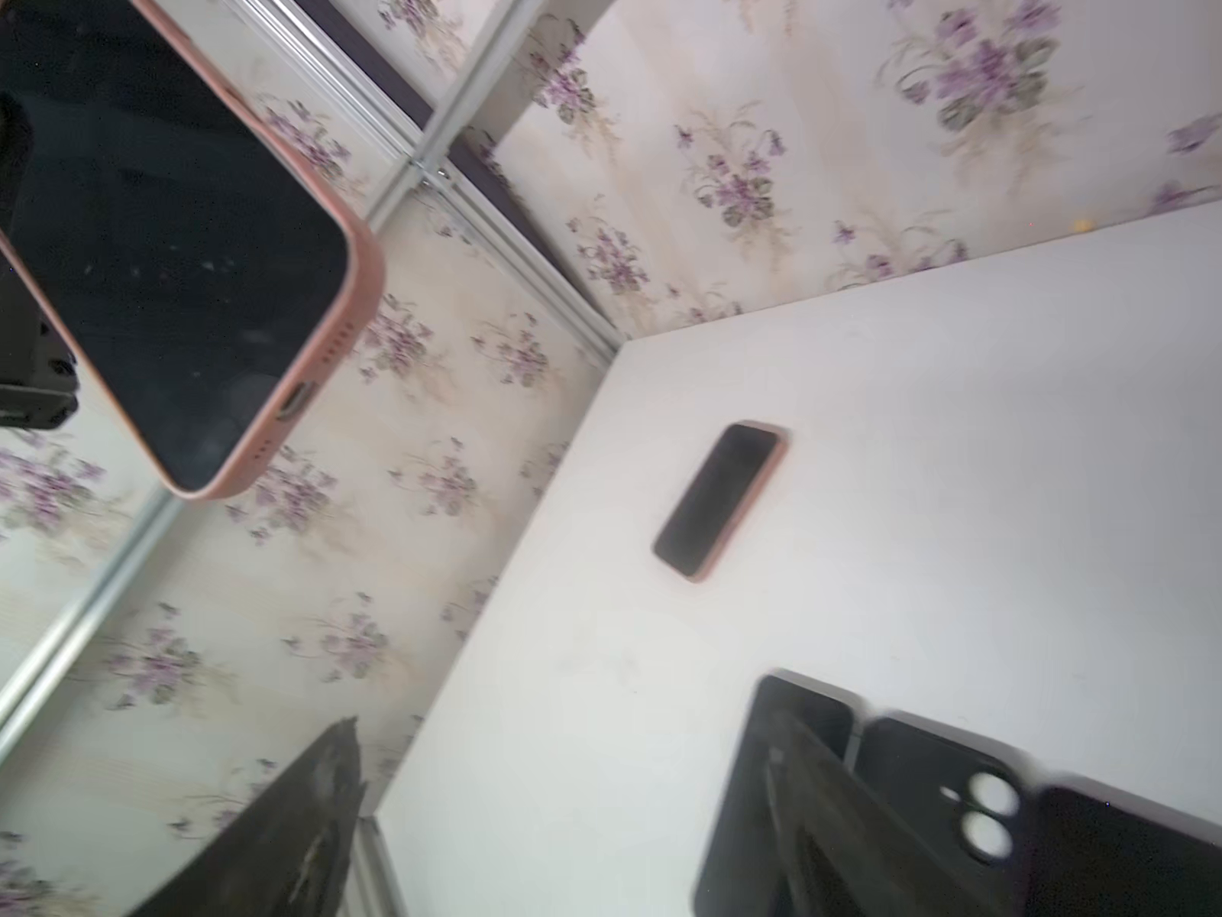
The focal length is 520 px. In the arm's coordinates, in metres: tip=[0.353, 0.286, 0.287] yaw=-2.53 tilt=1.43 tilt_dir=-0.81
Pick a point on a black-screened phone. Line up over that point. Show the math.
Black-screened phone: at (156, 238)
Going straight down, the gripper lands: below the image
Gap right in the image ≈ -0.025 m
Gap up in the image ≈ 0.085 m
Image right, in the arm's axes = (cos(yaw), sin(yaw)) = (cos(-2.53), sin(-2.53)) = (-0.819, -0.574)
Image up, in the arm's axes = (-sin(yaw), cos(yaw)) = (0.574, -0.819)
Move = gap right × image right + gap up × image up = -0.025 × (-0.819, -0.574) + 0.085 × (0.574, -0.819) = (0.069, -0.055) m
Goal = tip + move = (0.353, 0.286) + (0.069, -0.055) = (0.422, 0.231) m
Length of the move = √(0.069² + (-0.055)²) = 0.088 m
Lined up before moving (within 0.02 m)? 0.088 ≥ 0.02, so no
